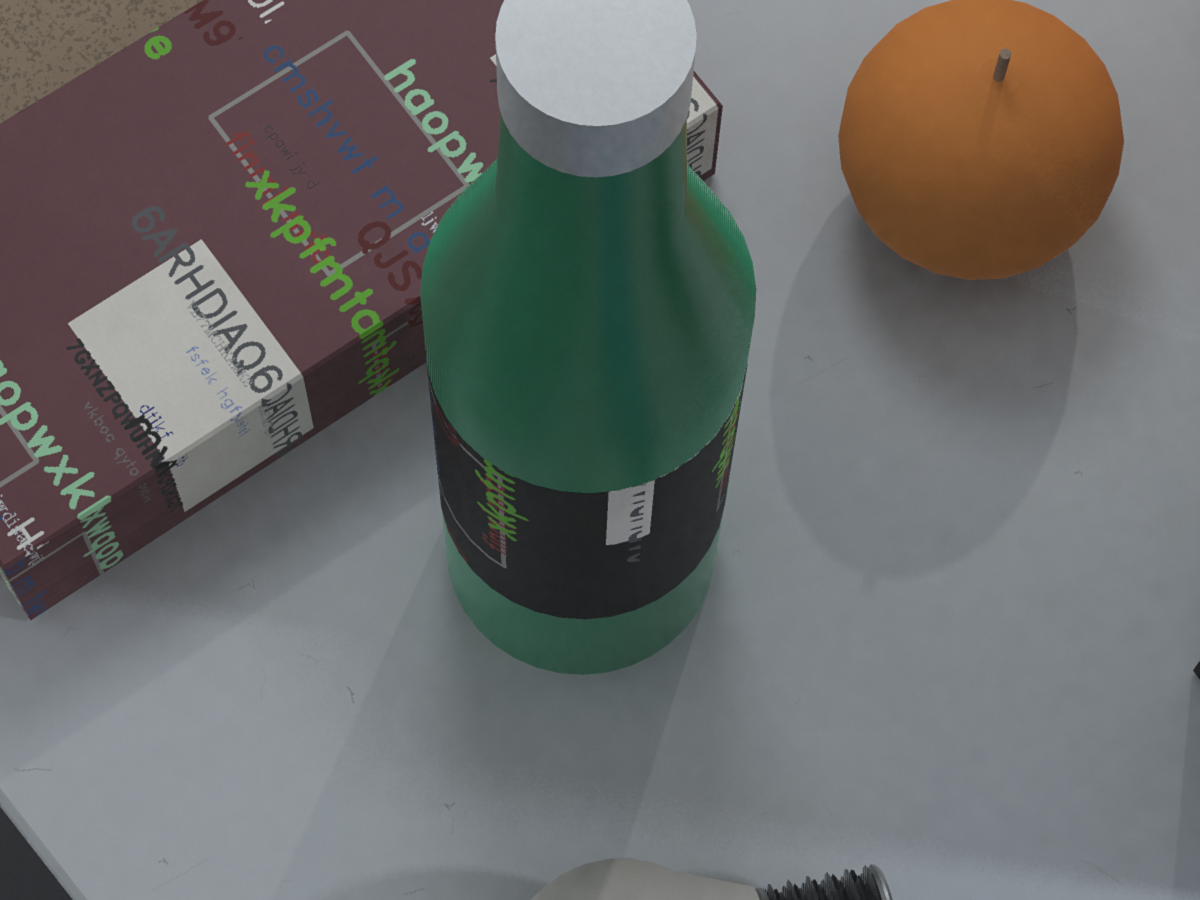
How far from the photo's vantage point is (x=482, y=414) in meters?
0.520

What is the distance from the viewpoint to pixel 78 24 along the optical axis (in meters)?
0.697

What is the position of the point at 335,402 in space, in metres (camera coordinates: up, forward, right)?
(0.011, 0.656, -0.059)

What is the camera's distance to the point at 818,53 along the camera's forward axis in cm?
70.2

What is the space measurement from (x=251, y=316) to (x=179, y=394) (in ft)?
0.076

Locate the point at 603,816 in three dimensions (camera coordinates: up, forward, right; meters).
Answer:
(-0.079, 0.634, 0.001)

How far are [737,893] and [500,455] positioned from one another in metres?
0.116

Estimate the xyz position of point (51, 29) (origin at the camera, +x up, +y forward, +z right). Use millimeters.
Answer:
(99, 696, -129)

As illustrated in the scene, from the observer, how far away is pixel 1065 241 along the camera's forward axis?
65.1 centimetres

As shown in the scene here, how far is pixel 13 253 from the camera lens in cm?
64.1

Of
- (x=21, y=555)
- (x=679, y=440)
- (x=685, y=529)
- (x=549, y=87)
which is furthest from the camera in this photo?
(x=21, y=555)

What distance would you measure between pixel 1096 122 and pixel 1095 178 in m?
0.012

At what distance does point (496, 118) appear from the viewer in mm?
654

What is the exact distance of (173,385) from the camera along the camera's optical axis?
630 millimetres

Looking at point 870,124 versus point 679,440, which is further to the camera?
point 870,124

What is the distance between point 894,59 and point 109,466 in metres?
0.191

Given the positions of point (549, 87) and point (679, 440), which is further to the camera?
point (679, 440)

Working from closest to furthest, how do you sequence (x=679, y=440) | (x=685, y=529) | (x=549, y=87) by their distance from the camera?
(x=549, y=87) < (x=679, y=440) < (x=685, y=529)

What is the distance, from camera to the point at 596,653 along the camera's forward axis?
632 millimetres

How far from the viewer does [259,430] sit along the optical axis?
641mm

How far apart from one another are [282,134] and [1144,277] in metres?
0.200

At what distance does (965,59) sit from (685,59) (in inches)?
8.25
